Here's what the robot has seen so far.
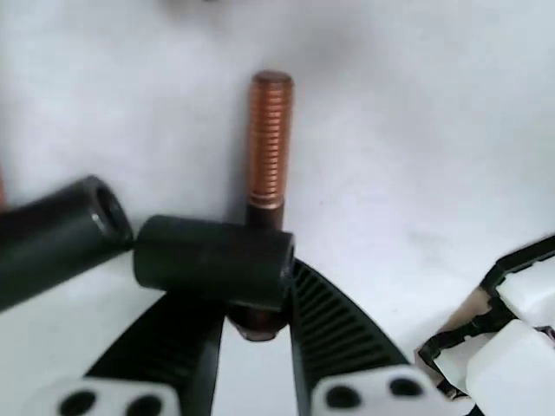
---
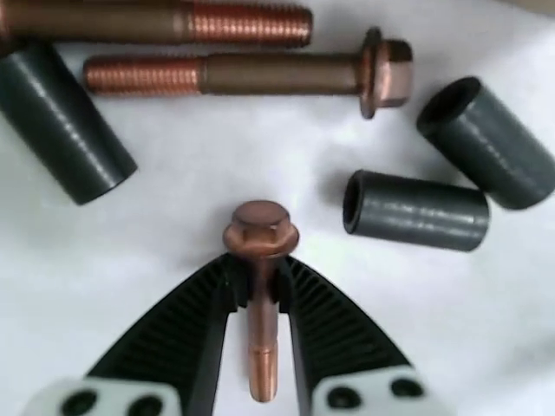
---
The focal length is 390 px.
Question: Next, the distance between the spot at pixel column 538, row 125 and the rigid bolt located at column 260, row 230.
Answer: I get 8.3 cm.

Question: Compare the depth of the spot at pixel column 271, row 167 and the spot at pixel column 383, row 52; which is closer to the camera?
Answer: the spot at pixel column 383, row 52

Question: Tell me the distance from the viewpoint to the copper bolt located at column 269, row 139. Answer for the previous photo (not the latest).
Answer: It's about 8.6 cm away.

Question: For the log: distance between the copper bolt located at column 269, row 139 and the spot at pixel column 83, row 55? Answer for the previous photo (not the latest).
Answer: My estimate is 3.9 cm.

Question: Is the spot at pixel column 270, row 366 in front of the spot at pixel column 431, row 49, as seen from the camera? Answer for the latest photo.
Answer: no

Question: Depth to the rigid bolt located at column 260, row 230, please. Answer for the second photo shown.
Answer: Maybe 10.6 cm.

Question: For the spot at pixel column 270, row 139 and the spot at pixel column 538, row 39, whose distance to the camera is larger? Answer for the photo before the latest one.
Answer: The spot at pixel column 538, row 39 is the more distant one.

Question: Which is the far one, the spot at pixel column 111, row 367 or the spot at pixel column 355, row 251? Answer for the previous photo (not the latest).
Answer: I'd go with the spot at pixel column 355, row 251.

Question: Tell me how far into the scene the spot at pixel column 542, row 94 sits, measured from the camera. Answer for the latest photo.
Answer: It's roughly 10.6 cm from the lens.

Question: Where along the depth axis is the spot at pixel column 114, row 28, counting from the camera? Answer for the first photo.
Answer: Around 7.1 cm.

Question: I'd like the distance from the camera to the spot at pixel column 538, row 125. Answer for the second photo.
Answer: Around 10.9 cm.

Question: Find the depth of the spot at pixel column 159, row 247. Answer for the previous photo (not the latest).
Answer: The camera is 8.8 cm from the spot at pixel column 159, row 247.

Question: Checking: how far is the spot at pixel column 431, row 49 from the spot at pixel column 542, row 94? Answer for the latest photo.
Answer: Estimated: 3.4 cm.

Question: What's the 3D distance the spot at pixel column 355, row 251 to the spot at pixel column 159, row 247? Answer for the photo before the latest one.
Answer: About 7.2 cm apart.

